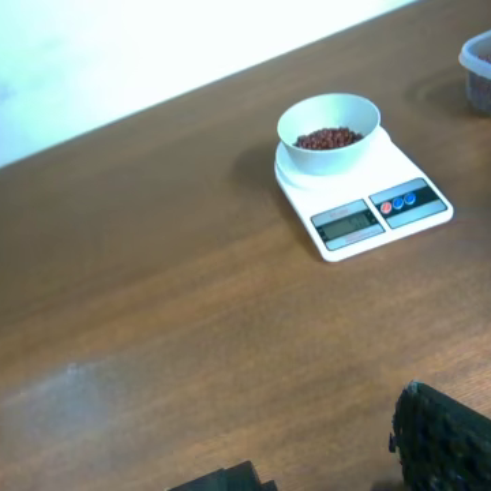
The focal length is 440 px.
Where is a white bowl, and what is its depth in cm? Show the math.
Location: (329, 109)
Edges: (278, 134), (373, 134)
Size in the image = 373 - 278 = 95 px
Actual size ≈ 11.5 cm
Depth = focal length × actual size / size in the image = 440 × 11.5 / 95 = 53.3 cm
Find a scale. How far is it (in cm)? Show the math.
Location: (363, 206)
Edges: (293, 208), (413, 163)
Size in the image = √((413 - 293)² + (208 - 163)²) = 128 px
Actual size ≈ 15.7 cm
Depth = focal length × actual size / size in the image = 440 × 15.7 / 128 = 54.0 cm
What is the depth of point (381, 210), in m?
0.509
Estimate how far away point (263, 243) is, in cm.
54.7
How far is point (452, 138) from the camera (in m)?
0.584
